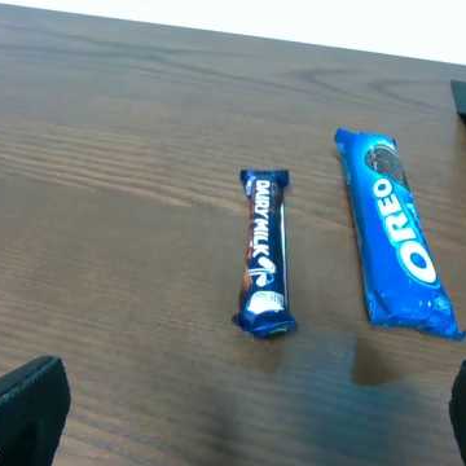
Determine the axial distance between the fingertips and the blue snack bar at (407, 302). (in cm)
I'd say 12.8 cm.
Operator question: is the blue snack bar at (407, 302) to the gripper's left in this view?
nope
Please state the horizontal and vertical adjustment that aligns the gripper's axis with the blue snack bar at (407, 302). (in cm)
The gripper should go 8.6 cm to the right and 6.9 cm down.
